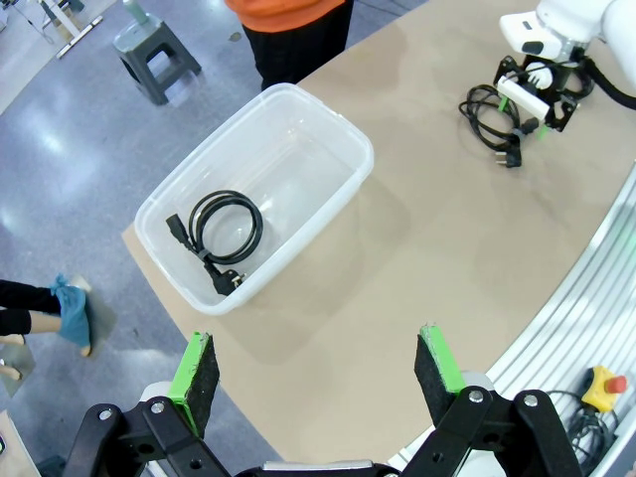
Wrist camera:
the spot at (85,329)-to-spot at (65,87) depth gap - 59.0 centimeters
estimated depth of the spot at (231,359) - 54.1 centimeters
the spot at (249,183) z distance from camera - 60.2 centimeters
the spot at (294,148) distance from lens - 61.0 centimeters
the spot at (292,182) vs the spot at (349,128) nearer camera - The spot at (349,128)
